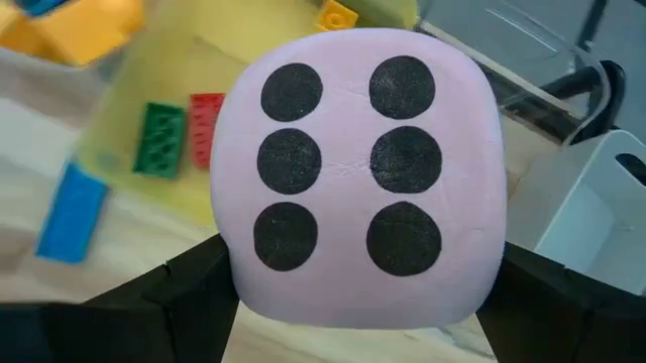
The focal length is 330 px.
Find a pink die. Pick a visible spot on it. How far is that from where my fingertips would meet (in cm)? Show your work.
Where the fingertips would meet: at (357, 239), depth: about 10.9 cm
Pink die: at (359, 176), depth: about 8.1 cm
Ahead = object depth - fingertip depth = 8.1 - 10.9 = -2.8 cm
Right of the fingertips: about -0.2 cm
Down from the fingertips: about -2.0 cm
Straight-line distance = sqrt(ahead^2 + right^2 + down^2) = sqrt((-2.8)^2 + (-0.2)^2 + (-2.0)^2) = 3.4 cm
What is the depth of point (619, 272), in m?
0.340
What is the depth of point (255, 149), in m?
0.086
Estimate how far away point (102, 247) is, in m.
0.290
